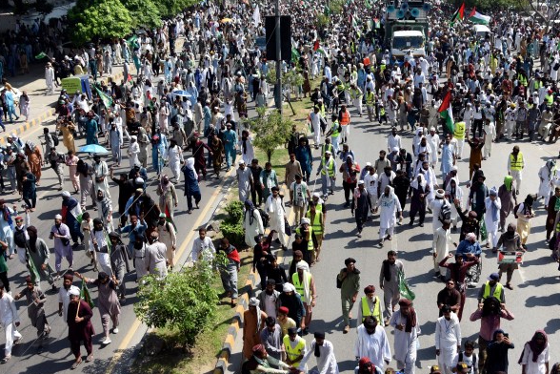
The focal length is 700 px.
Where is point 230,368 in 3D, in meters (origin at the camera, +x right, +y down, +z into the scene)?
(-0.70, 2.58, 9.96)

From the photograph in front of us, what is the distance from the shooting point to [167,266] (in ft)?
40.9

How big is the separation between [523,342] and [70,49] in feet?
107

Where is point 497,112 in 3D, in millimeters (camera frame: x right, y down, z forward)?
(6878, -2367, 21583)

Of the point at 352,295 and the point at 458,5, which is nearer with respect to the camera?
the point at 352,295

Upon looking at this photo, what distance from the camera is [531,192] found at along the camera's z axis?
55.2 ft

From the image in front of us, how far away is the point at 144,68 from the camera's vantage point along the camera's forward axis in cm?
2979

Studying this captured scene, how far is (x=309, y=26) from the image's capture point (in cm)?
4268

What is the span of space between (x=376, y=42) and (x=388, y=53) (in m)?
5.26

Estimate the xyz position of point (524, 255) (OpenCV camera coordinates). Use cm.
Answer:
(472, 132, 1314)

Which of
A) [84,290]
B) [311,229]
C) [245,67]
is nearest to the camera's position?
[84,290]

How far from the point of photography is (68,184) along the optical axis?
18731 millimetres

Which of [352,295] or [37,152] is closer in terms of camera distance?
[352,295]

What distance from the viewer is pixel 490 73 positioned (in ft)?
99.7

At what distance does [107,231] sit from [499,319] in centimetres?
829

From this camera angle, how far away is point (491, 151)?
20.1 m

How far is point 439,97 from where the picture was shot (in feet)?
73.4

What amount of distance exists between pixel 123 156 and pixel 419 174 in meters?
9.71

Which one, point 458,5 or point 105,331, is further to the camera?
point 458,5

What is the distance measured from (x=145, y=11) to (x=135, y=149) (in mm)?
23263

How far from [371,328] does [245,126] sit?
12.8 meters

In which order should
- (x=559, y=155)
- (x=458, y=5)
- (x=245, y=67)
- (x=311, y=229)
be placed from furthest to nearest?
(x=458, y=5) → (x=245, y=67) → (x=559, y=155) → (x=311, y=229)

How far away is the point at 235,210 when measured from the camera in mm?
14154
